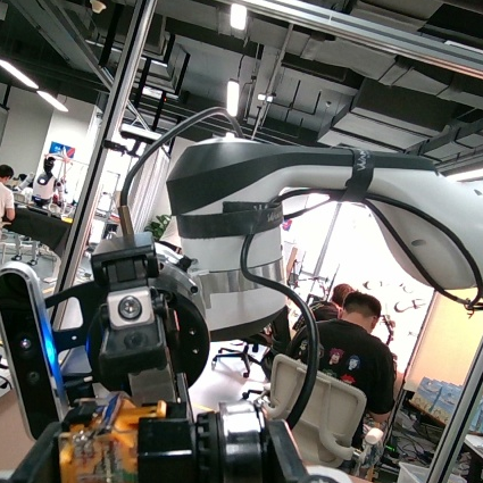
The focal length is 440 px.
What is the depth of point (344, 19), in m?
1.191
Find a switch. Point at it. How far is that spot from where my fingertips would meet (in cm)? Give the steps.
Where the fingertips would meet: pixel (169, 439), depth ≈ 16.4 cm
Switch: pixel (100, 479), depth ≈ 12.9 cm
Ahead = object depth − fingertip depth = 12.9 − 16.4 = -3.5 cm
Right of the fingertips ≈ -1.8 cm
Down from the fingertips ≈ -0.1 cm
Distance = √(ahead² + right² + down²) = √((-3.5)² + (-1.8)² + (-0.1)²) = 3.9 cm
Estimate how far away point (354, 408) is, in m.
1.982
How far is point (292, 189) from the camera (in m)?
0.467
